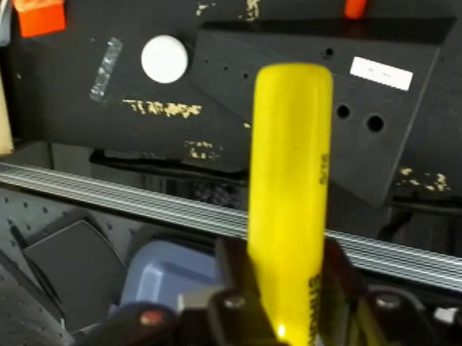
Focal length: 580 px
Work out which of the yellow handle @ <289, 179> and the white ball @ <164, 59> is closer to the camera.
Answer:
the yellow handle
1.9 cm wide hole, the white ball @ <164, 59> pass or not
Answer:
no
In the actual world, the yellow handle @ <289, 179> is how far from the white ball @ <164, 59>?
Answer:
37.7 cm
